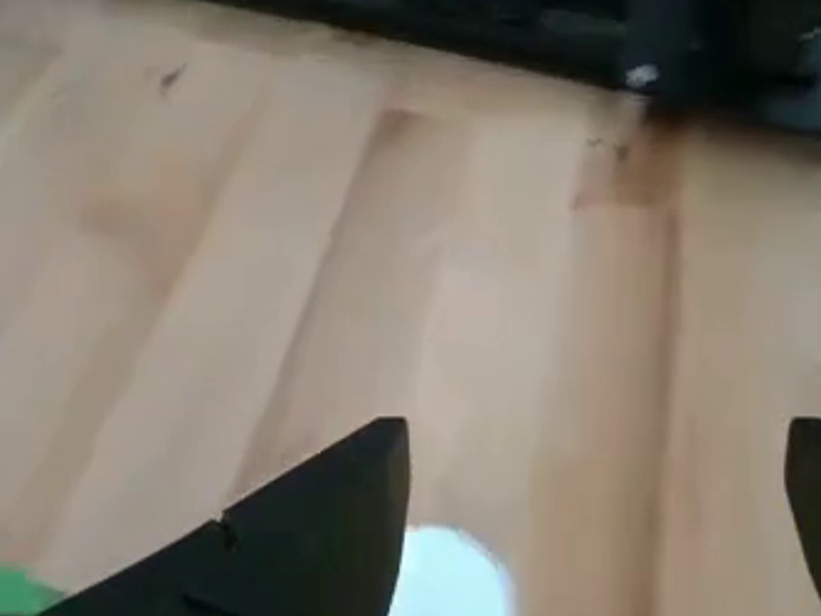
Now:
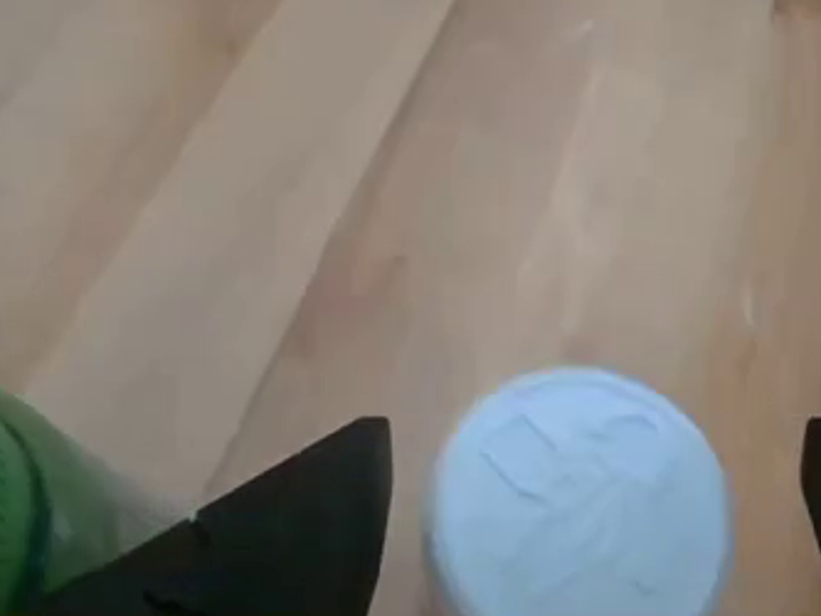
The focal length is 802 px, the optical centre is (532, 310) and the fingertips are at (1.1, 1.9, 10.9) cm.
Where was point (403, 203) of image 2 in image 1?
[308, 392]
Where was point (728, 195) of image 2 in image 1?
[548, 357]
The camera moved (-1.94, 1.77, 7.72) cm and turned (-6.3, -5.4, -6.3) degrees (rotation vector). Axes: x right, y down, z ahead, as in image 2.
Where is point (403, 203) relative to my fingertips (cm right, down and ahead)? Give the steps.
Same point in image 1: (308, 392)
Lens distortion: small
Without the rotation = (308, 392) rotated by (6.3, 5.4, 6.3) degrees = (386, 283)
Shift in y = 283 − 203 = 80 px
Pixels from centre = 283 − 310 = -27 px
Depth = (focal length × move down − pixels from centre × move ahead) / shift = (802 × 1.77 − (-27) × 7.72) / 80 = (1419.54 − (-208.44)) / 80 = 1627.98 / 80 = 20.3 cm
Right of the camera = (x − centre x) × depth / focal length = (403 − 532) × 20.3 / 802 = -3.3 cm
Down from the camera = (y − centre y) × depth / focal length = (203 − 310) × 20.3 / 802 = -2.7 cm
Offset = (right, down, depth) − fingertips = (-3.3, -2.7, 20.3) − (1.1, 1.9, 10.9) = (-4.4, -4.6, 9.4) cm
If I closed now, would that point be between the fingertips? no
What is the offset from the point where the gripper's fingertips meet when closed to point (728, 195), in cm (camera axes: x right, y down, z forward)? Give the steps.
Same point in image 1: (548, 357)
Lens distortion: small
Without the rotation = (548, 357) rotated by (6.3, 5.4, 6.3) degrees = (623, 275)
Shift in x = 623 − 728 = -105 px
Pixels from centre = 623 − 532 = 91 px
Depth = (focal length × move right − pixels from centre × move ahead) / shift = (802 × (-1.94) − 91 × 7.72) / (-105) = (-1555.88 − 702.52) / (-105) = -2258.4 / (-105) = 21.5 cm
Right of the camera = (x − centre x) × depth / focal length = (728 − 532) × 21.5 / 802 = 5.3 cm
Down from the camera = (y − centre y) × depth / focal length = (195 − 310) × 21.5 / 802 = -3.1 cm
Offset = (right, down, depth) − fingertips = (5.3, -3.1, 21.5) − (1.1, 1.9, 10.9) = (4.2, -5.0, 10.6) cm
If I closed now, would that point be between the fingertips? no
